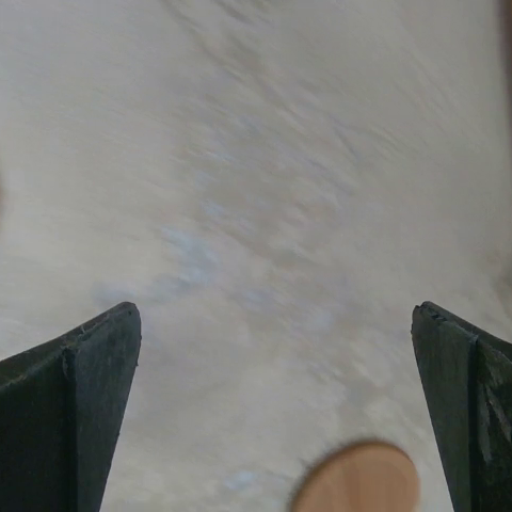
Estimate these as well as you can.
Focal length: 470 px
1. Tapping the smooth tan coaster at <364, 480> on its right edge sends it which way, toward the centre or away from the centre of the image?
toward the centre
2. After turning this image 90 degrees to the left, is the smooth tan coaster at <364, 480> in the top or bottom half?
top
